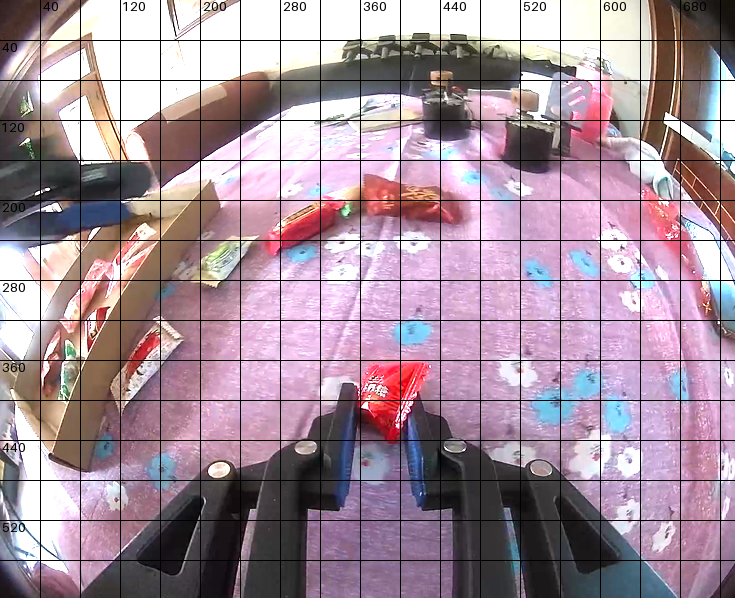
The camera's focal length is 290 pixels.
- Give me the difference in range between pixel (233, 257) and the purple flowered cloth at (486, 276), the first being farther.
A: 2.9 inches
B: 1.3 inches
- B
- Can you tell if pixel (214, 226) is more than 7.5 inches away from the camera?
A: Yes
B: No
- A
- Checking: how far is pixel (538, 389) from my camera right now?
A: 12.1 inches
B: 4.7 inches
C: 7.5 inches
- B
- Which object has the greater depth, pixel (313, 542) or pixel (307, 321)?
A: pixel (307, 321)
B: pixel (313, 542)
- A
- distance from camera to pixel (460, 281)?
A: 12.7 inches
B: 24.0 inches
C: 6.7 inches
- C
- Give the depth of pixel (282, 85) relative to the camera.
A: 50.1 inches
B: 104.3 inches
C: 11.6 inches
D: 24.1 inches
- A
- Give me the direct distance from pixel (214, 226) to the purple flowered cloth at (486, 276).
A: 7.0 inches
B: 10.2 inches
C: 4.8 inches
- B
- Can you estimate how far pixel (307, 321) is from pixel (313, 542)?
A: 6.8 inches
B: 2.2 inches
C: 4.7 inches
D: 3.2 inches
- C
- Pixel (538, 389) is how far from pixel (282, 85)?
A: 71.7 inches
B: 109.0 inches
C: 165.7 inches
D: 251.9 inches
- A
